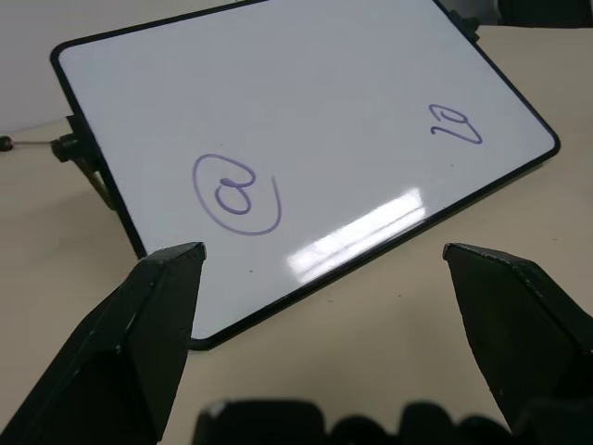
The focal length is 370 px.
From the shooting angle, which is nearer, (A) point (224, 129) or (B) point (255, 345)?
(B) point (255, 345)

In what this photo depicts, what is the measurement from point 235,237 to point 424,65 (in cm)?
19.2

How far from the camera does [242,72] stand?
0.234m

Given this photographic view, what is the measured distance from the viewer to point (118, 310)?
0.065 m

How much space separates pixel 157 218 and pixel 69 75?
0.343 feet

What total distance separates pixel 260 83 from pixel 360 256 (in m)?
0.126

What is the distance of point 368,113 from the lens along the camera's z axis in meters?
0.239

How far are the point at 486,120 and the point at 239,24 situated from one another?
7.31 inches

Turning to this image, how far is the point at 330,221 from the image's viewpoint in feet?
0.677

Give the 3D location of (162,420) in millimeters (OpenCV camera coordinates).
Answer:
(-27, 39, 72)

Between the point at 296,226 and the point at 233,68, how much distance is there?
11.4cm

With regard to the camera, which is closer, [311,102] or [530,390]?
[530,390]

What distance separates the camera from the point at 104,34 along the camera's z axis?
0.226 metres

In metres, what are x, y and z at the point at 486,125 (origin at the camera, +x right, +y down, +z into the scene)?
(0.134, -0.070, 0.255)

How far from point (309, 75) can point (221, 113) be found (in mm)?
66

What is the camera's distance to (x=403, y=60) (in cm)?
26.5

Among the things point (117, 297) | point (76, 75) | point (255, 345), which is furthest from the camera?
point (76, 75)

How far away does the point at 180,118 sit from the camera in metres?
0.213

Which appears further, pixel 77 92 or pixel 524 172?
pixel 524 172

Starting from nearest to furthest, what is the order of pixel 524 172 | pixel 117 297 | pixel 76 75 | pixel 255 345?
pixel 117 297, pixel 255 345, pixel 76 75, pixel 524 172

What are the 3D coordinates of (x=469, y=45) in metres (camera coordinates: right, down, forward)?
(0.137, -0.141, 0.285)

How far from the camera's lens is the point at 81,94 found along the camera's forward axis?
0.207 m

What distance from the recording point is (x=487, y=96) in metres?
0.267
